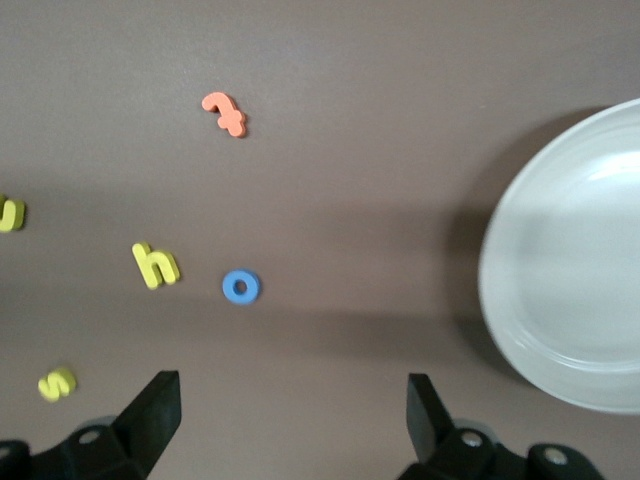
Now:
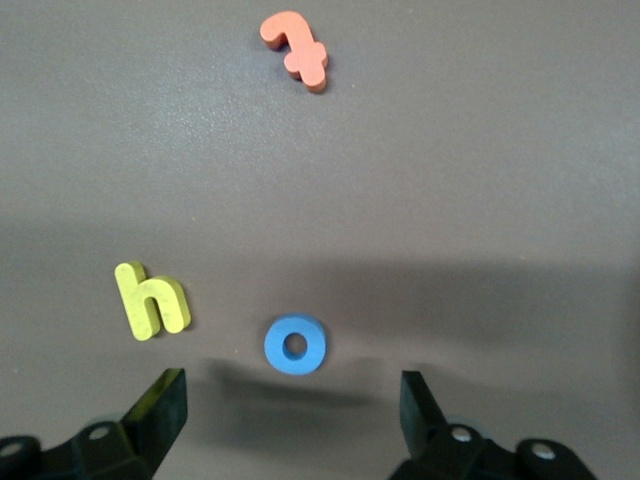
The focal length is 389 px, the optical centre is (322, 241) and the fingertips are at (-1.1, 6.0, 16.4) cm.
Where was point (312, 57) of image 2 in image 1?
[234, 119]
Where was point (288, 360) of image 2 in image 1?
[236, 295]
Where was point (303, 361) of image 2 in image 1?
[245, 296]
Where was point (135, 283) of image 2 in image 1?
[144, 255]
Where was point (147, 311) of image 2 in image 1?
[153, 271]
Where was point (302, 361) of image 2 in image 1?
[244, 296]
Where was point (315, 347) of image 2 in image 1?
[251, 288]
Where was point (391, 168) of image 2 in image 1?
[290, 180]
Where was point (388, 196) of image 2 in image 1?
[289, 196]
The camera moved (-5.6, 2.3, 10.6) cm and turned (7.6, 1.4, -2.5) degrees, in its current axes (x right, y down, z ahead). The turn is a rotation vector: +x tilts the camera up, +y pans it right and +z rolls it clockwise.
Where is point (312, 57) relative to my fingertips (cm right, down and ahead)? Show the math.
In image 1: (234, 119)
Lens distortion: small
With the camera's turn undone = (234, 119) rotated by (-7.6, -1.4, 2.5) degrees = (231, 169)
Disparity in y = 169 - 57 = 112 px
Pixels from centre = 169 - 241 = -72 px
Depth = (focal length × move down - pixels from centre × move ahead) / disparity = (389 × 2.3 - (-72) × 10.6) / 112 = (894.7 - (-763.2)) / 112 = 1657.9 / 112 = 14.8 cm
Right of the camera = (x - centre x) × depth / focal length = (312 - 322) × 14.8 / 389 = -0.4 cm
Down from the camera = (y - centre y) × depth / focal length = (57 - 241) × 14.8 / 389 = -7.0 cm
From the fingertips = (right, down, depth) - fingertips = (-0.4, -7.0, 14.8) - (-1.1, 6.0, 16.4) = (0.7, -13.0, -1.6) cm
Between the fingers? no
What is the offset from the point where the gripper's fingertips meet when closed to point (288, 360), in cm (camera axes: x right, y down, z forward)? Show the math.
In image 1: (236, 295)
Lens distortion: small
With the camera's turn undone = (236, 295) rotated by (-7.6, -1.4, 2.5) degrees = (220, 345)
Disparity in x = 220 - 288 = -68 px
Pixels from centre = 220 - 322 = -102 px
Depth = (focal length × move right - pixels from centre × move ahead) / disparity = (389 × (-5.6) - (-102) × 10.6) / (-68) = (-2178.4 - (-1081.2)) / (-68) = -1097.2 / (-68) = 16.1 cm
Right of the camera = (x - centre x) × depth / focal length = (288 - 322) × 16.1 / 389 = -1.4 cm
Down from the camera = (y - centre y) × depth / focal length = (360 - 241) × 16.1 / 389 = 4.9 cm
From the fingertips = (right, down, depth) - fingertips = (-1.4, 4.9, 16.1) - (-1.1, 6.0, 16.4) = (-0.3, -1.1, -0.3) cm
Between the fingers? maybe
